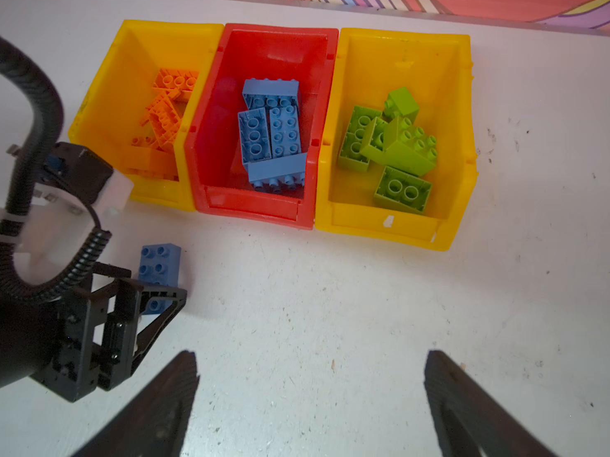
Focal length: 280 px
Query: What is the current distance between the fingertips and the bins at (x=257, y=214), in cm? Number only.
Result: 18.8
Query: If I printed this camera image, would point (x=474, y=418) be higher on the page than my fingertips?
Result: no
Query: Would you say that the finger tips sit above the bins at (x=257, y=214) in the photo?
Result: no
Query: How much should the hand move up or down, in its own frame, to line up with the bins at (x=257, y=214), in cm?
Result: down by 3.7
